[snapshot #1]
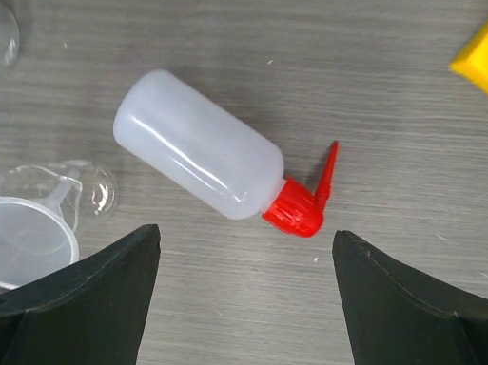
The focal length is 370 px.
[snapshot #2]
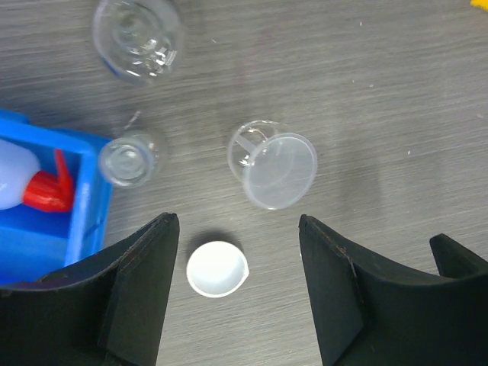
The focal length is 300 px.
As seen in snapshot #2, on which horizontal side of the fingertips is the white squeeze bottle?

Left.

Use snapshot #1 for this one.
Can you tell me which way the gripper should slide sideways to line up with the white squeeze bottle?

Left.

